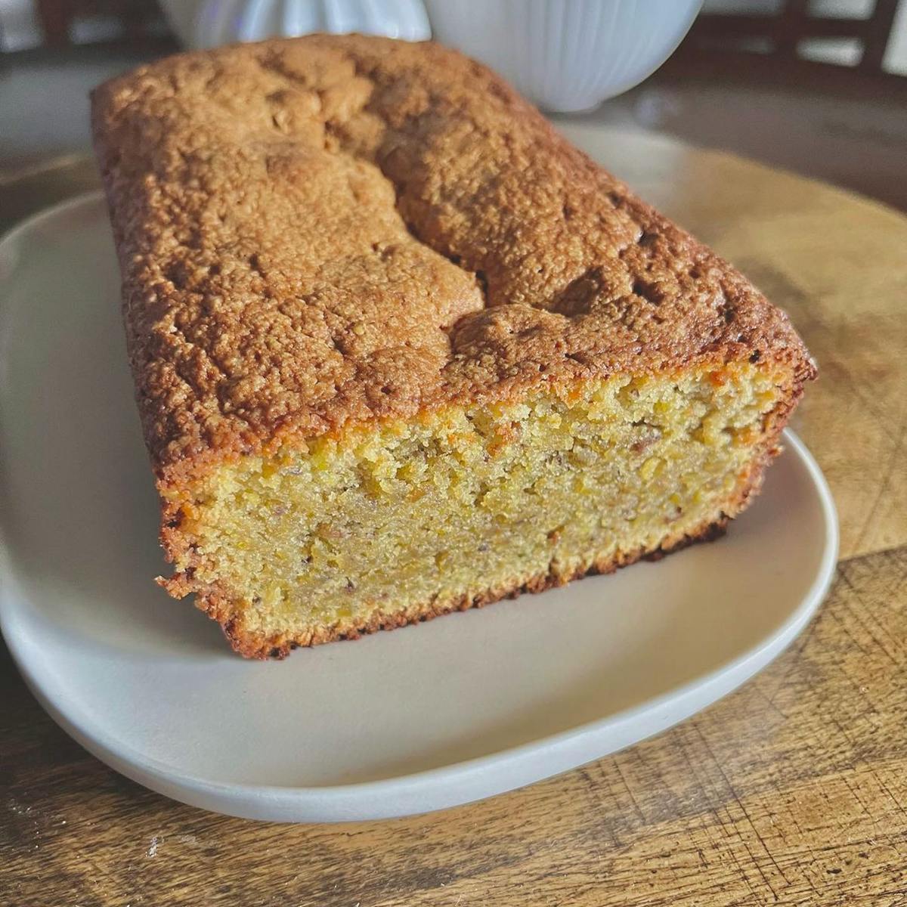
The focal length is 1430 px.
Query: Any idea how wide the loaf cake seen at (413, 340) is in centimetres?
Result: 10.4
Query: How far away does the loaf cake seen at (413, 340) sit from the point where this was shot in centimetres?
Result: 23.2
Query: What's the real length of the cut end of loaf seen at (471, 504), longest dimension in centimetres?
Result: 10.7
